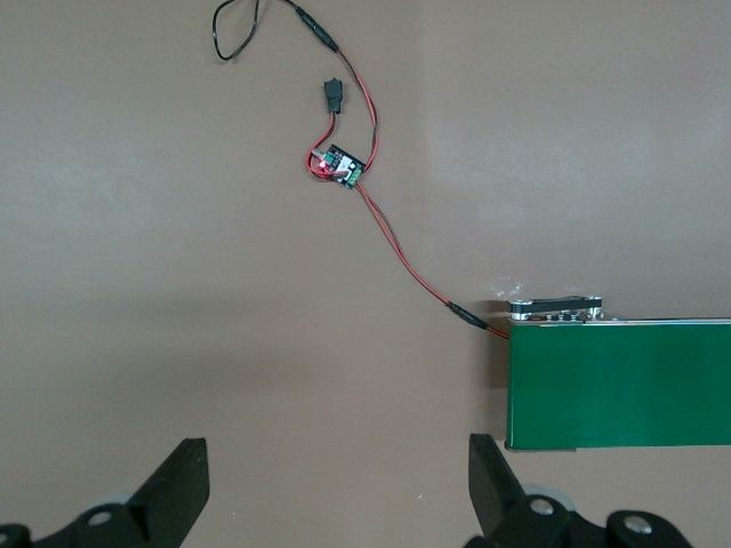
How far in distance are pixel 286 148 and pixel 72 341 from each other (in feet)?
1.217

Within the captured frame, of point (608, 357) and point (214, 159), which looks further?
point (214, 159)

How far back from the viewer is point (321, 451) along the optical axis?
0.589 metres

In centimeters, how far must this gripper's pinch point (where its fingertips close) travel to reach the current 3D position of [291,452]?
46.6

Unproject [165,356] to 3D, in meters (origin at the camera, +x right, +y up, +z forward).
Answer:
(-0.265, -0.101, 0.571)

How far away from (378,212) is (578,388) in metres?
0.317

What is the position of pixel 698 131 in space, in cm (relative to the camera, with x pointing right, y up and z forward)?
(41.3, 18.5, 55.0)

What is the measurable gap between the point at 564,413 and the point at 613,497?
0.196 meters

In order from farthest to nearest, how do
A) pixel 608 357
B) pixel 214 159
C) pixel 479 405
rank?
pixel 479 405 > pixel 214 159 > pixel 608 357

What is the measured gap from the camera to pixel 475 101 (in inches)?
21.32

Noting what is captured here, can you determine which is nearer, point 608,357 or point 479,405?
point 608,357

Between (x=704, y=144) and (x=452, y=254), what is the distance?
1.128 feet

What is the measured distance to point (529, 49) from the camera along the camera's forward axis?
53.5 cm

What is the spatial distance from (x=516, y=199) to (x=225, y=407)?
0.462 m

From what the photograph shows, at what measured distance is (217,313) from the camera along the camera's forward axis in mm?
566

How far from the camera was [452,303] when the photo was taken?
1.862 feet

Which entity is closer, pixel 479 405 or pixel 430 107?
pixel 430 107

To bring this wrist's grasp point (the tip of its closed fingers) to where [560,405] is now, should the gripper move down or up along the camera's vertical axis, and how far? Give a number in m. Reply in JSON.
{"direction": "down", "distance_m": 0.087}

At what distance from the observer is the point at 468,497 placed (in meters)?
0.599

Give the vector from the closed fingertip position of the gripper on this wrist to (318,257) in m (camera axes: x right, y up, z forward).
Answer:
(-0.054, 0.090, 0.396)

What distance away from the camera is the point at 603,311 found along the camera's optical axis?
57.4 cm

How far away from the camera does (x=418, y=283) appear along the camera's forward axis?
0.566 m

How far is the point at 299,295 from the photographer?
566mm

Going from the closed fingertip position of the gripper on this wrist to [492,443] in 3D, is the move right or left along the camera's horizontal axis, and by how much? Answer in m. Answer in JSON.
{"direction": "right", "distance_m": 0.052}

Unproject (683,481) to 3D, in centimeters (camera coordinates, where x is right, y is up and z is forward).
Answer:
(43.0, -27.7, 60.1)

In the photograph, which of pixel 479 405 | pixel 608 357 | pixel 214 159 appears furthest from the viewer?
pixel 479 405

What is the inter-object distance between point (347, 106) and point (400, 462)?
18.34 inches
